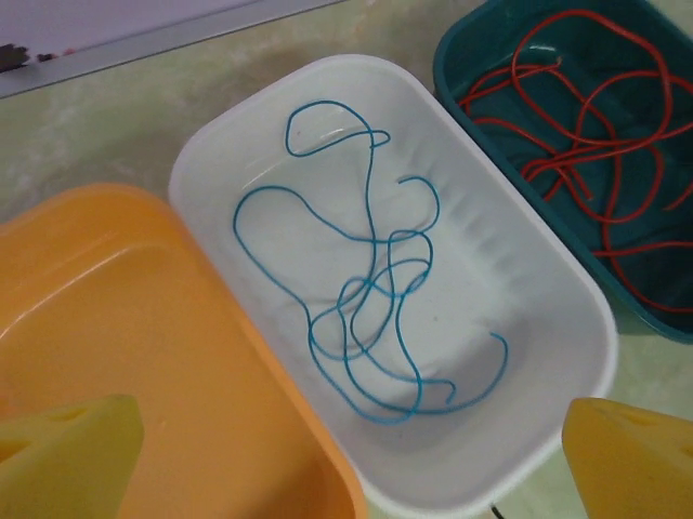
Operator: Tell me the sideways offset of the orange tub @ (108, 324) relative to the end effector.
Robot: left by 15.3 cm
Operator: Tell me the horizontal and vertical moves to align the end effector with the white tub @ (217, 141).
Robot: left by 7.9 cm / up by 1.3 cm
Operator: Looking at this photo, what's the depth of the orange tub @ (108, 324)?
Robot: about 26.4 cm
Operator: how far till the fingertips are even with the white tub @ (217, 141)
Robot: about 17.7 cm
